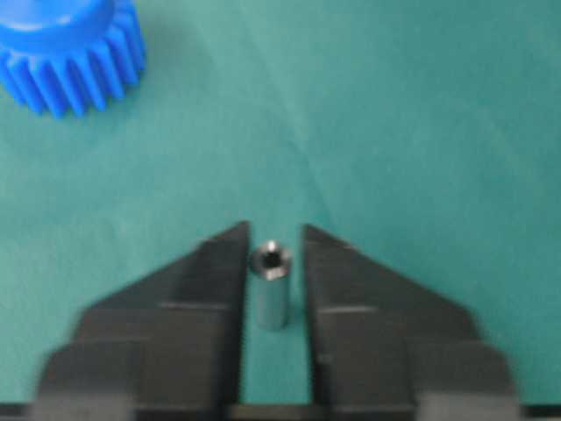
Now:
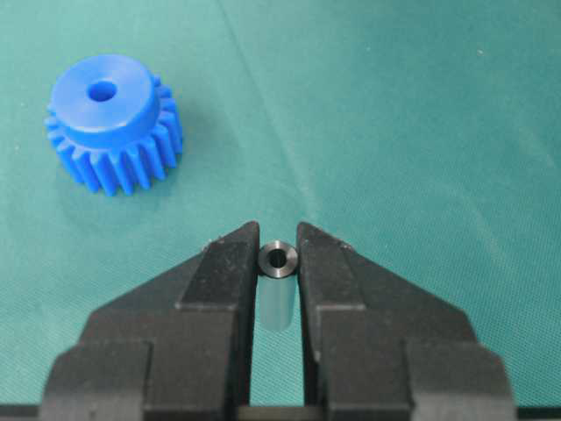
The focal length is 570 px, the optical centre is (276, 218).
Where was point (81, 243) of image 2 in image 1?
[23, 172]
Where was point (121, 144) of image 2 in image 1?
[66, 49]
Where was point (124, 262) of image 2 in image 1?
[74, 194]
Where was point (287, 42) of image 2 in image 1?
out of view
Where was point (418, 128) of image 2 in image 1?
[422, 42]
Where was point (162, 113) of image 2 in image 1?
[117, 14]
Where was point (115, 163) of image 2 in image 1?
[60, 74]
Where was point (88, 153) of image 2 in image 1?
[26, 60]
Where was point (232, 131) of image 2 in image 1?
[204, 45]
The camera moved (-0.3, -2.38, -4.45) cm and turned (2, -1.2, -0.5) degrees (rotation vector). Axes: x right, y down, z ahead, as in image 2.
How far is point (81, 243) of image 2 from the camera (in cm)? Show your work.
Same point in image 1: (23, 172)
Lens distortion: small
Corrected for the turn = (23, 172) rotated by (-2, 1.2, 0.5) degrees = (38, 190)
Parallax in y = 190 - 243 = -53 px
Pixels from centre = 190 - 218 = -28 px
Depth = (focal length * move down - pixels from centre * move ahead) / parallax = (570 * (-2.38) - (-28) * (-4.45)) / (-53) = (-1356.6 - 124.6) / (-53) = -1481.2 / (-53) = 27.9 cm
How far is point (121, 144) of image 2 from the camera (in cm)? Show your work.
Same point in image 1: (66, 49)
Lens distortion: small
Corrected for the turn = (66, 49) rotated by (-2, 1.2, 0.5) degrees = (83, 70)
Parallax in y = 70 - 144 = -74 px
Pixels from centre = 70 - 218 = -148 px
Depth = (focal length * move down - pixels from centre * move ahead) / parallax = (570 * (-2.38) - (-148) * (-4.45)) / (-74) = (-1356.6 - 658.6) / (-74) = -2015.2 / (-74) = 27.2 cm
